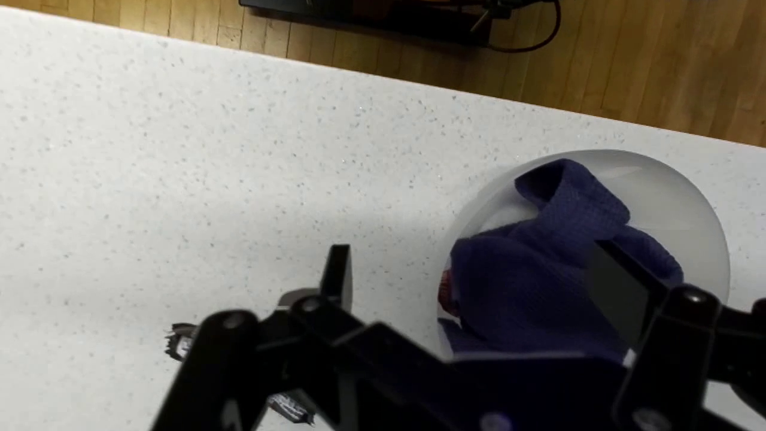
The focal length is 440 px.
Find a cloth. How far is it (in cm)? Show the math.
Pixel: (528, 312)
Endpoints: (489, 230), (623, 357)
Size in the image = √((623 - 489)² + (357 - 230)²) = 185 px
Actual size ≈ 13.5 cm
Distance = focal length · actual size / size in the image = 440 · 13.5 / 185 = 32.1 cm
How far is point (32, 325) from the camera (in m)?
0.34
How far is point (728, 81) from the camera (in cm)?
133.4
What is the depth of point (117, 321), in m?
0.34
